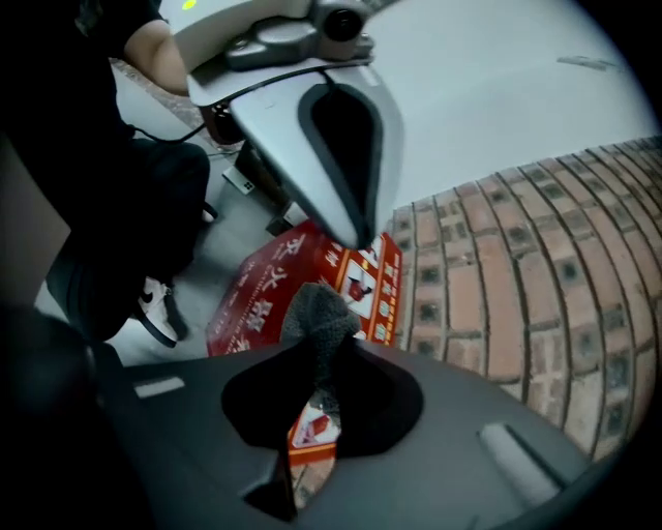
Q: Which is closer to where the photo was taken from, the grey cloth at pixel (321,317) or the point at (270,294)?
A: The grey cloth at pixel (321,317) sits closer.
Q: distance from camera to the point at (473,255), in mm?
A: Depth: 219 mm.
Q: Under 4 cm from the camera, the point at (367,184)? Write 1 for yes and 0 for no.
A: 0
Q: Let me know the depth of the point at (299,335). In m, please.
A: Roughly 0.103 m.
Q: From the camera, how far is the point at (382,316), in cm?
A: Looks like 22.1 cm.
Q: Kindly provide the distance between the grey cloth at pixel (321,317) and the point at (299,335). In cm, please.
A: The distance is about 2.1 cm.
